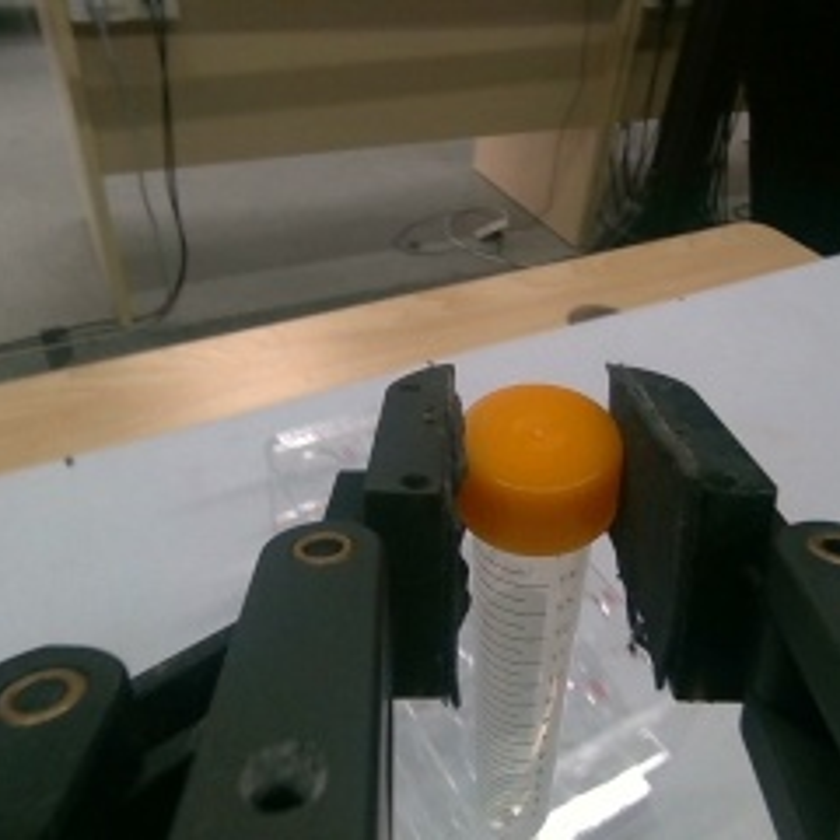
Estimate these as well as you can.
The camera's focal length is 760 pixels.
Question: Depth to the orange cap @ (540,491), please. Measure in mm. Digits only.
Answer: 84

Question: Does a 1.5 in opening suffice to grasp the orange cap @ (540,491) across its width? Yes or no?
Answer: yes

